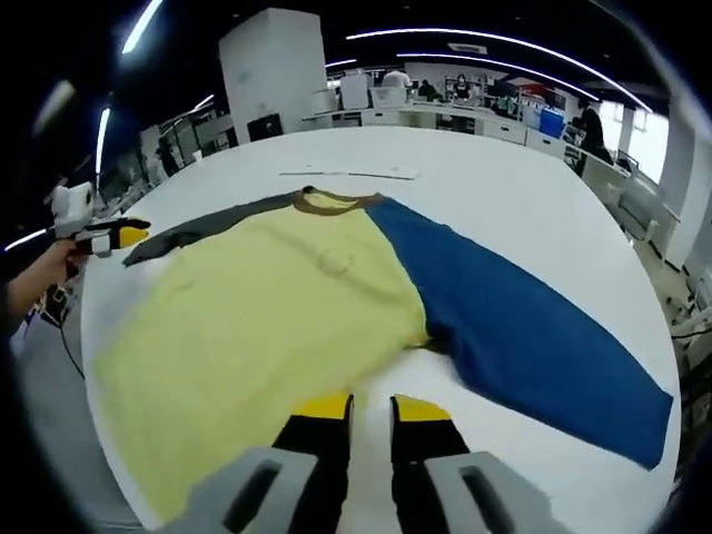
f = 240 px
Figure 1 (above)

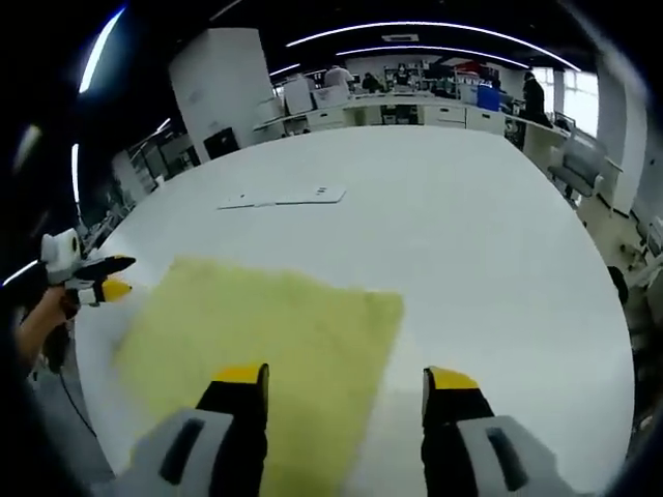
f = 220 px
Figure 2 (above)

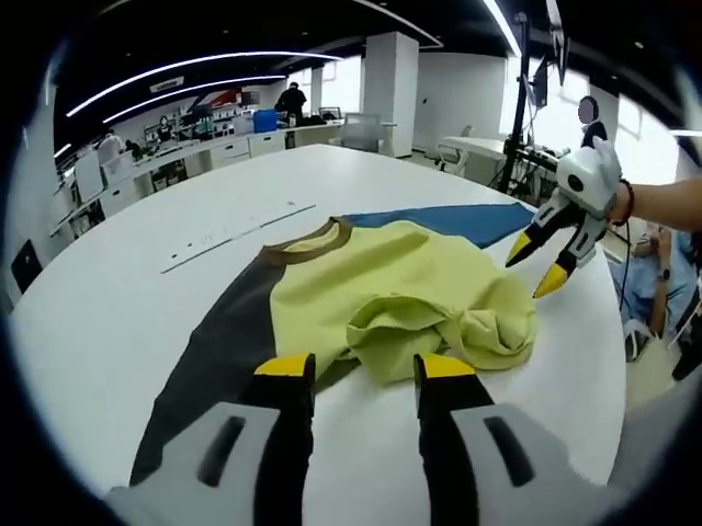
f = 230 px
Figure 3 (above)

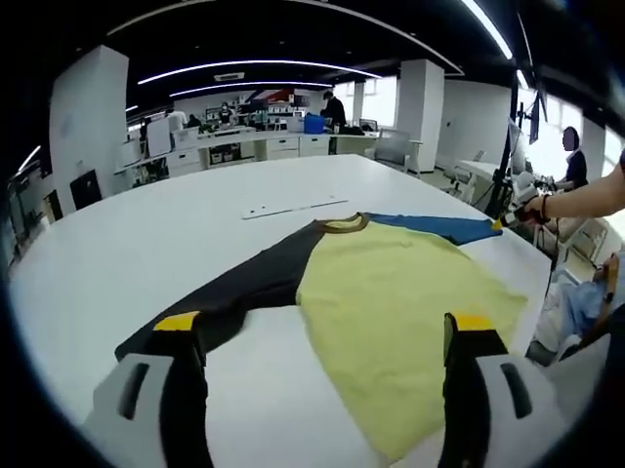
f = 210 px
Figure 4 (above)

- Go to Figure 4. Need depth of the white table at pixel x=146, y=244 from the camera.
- Close to 36.9 cm.
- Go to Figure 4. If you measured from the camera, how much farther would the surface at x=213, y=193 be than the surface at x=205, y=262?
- 29.3 cm, approximately.
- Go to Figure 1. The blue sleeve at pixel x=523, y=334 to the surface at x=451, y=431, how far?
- It comes to 11.2 cm.
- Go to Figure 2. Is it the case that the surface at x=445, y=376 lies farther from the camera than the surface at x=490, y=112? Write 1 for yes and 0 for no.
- 0
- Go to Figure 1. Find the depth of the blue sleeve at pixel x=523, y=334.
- I'd estimate 14.4 cm.
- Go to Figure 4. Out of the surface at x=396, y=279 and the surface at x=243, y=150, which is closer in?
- The surface at x=396, y=279 is closest.
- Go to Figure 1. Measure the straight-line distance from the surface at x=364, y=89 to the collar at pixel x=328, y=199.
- Best guess: 220.0 cm.
